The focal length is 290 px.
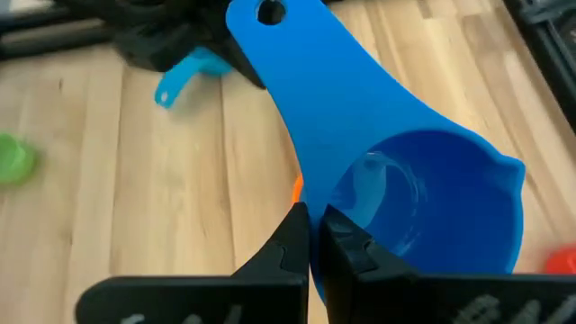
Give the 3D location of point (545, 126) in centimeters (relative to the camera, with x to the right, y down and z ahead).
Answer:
(29.1, -4.1, 32.4)

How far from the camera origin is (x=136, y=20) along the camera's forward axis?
0.182 m

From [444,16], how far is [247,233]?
14.86 inches

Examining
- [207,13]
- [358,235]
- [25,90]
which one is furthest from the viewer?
[25,90]

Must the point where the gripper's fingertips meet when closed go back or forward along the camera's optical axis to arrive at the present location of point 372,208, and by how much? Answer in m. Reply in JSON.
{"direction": "forward", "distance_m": 0.028}

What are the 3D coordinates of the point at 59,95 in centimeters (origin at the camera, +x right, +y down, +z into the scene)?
(-31.0, -9.3, 39.7)

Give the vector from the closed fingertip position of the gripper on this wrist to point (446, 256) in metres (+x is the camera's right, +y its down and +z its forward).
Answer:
(0.058, 0.021, 0.014)

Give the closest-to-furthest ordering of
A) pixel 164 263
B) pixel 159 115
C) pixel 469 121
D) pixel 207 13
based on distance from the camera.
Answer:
pixel 207 13, pixel 164 263, pixel 469 121, pixel 159 115

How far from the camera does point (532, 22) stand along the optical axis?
34.6 centimetres

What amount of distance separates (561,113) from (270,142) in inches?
13.03

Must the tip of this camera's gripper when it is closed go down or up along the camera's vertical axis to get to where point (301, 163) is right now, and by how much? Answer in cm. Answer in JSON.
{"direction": "up", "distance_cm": 1.9}

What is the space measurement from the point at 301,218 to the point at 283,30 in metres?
0.061

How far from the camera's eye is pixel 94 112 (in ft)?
1.255

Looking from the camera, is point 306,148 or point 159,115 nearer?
point 306,148

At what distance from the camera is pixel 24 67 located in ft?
1.377

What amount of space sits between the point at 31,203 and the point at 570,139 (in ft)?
2.033

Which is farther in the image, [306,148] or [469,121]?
[469,121]

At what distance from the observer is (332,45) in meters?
0.096

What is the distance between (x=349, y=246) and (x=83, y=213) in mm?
367

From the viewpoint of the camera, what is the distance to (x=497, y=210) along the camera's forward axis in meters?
0.111

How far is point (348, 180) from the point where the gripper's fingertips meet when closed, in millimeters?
32

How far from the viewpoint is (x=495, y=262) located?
11.0 centimetres

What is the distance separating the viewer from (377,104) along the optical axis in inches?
3.80

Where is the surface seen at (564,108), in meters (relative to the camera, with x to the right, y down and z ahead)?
(0.313, -0.062, 0.326)

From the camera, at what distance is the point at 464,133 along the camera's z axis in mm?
99

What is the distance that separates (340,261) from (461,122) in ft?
1.090

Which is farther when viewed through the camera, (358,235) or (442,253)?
(442,253)
